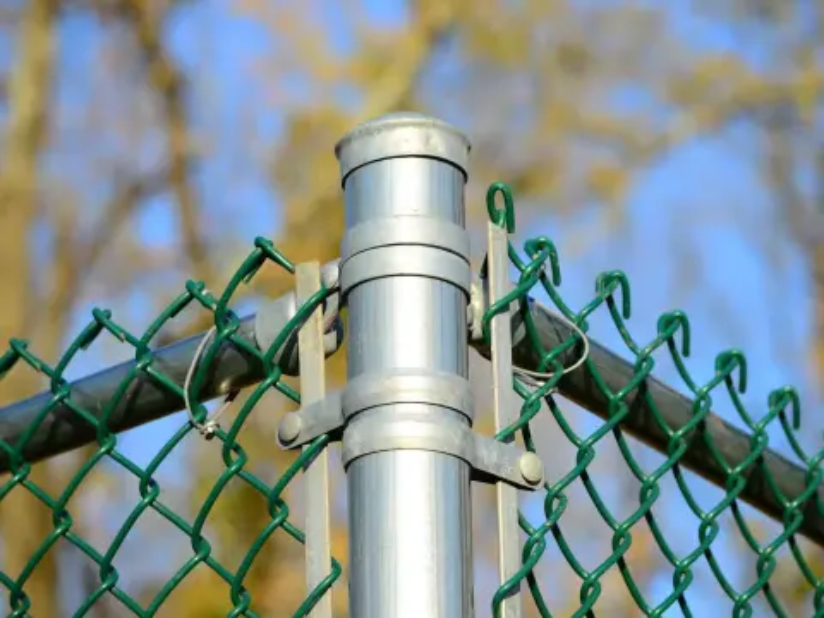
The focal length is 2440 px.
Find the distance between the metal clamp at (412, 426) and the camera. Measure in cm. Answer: 116.5
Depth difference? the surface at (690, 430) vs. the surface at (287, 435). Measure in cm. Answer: 19.3
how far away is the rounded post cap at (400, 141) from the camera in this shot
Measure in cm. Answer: 122.6
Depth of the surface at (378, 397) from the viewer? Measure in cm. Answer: 117.5
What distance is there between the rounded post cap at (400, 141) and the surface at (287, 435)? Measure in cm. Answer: 15.8
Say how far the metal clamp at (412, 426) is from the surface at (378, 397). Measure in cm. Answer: 2.4
